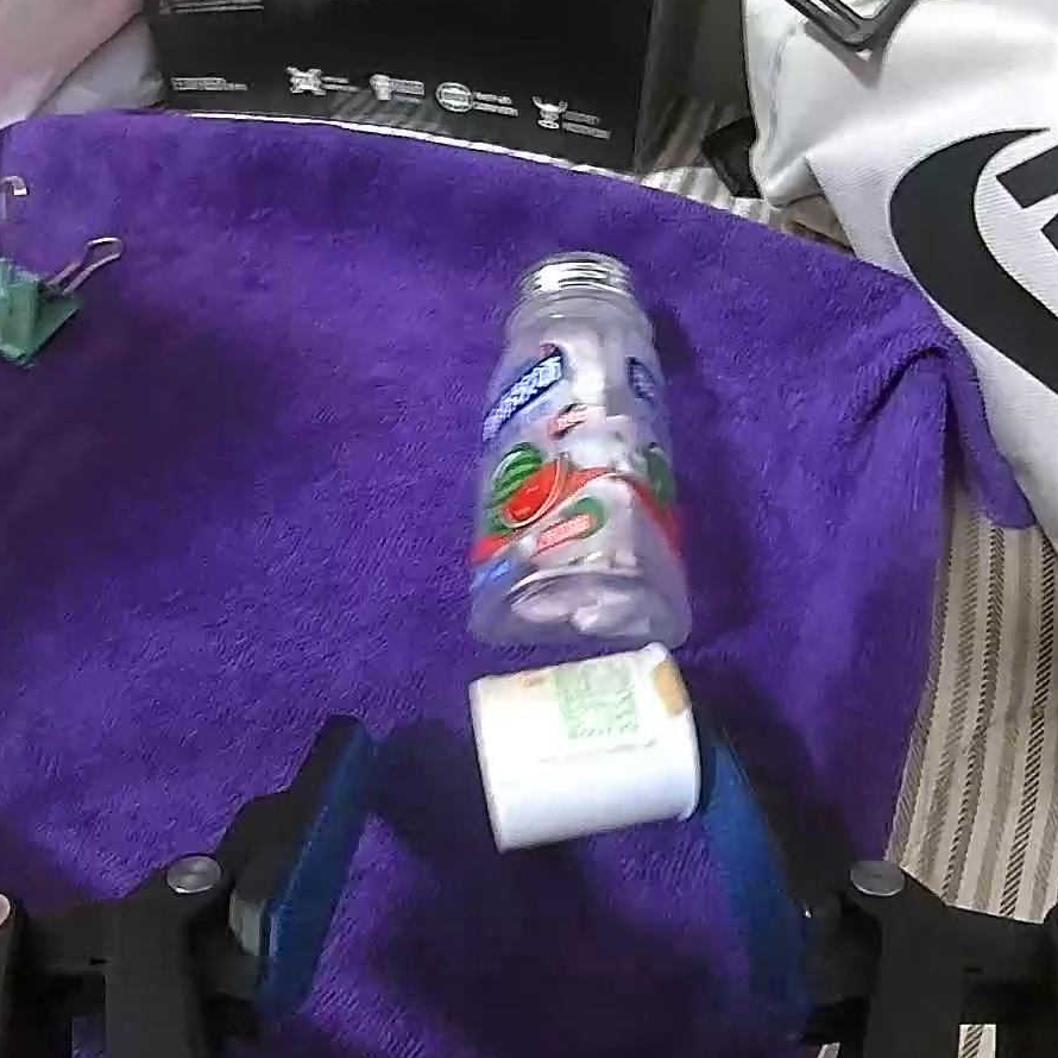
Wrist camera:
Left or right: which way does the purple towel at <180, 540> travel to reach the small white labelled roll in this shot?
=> Right
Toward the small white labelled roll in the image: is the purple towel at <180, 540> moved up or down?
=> Down
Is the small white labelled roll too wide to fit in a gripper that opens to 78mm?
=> No
